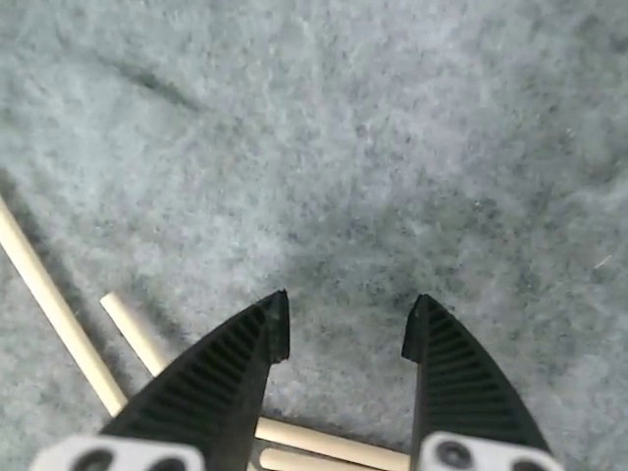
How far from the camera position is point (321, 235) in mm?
123

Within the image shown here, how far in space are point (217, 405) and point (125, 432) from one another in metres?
0.02

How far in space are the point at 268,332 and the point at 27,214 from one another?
0.07 metres

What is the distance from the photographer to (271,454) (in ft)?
0.43

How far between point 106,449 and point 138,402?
0.01 metres

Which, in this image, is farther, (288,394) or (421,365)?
(288,394)

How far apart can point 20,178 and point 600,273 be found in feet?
0.53

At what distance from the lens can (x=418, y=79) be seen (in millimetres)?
114

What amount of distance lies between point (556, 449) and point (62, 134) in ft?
0.55

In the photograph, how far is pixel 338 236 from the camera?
0.404 feet

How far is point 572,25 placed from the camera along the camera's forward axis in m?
0.11

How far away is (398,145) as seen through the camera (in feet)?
0.39

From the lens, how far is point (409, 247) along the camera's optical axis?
0.404 ft

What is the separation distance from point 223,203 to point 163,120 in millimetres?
27

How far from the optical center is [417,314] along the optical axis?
0.11 meters

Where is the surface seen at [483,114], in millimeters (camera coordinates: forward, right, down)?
(116, 45, -30)

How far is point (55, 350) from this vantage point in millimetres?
133

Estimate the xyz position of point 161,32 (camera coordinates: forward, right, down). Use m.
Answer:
(0.113, -0.037, -0.050)

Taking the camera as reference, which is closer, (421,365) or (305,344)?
(421,365)

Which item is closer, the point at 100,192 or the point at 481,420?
the point at 481,420

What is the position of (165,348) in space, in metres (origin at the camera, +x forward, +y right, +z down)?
(0.132, -0.043, 0.035)
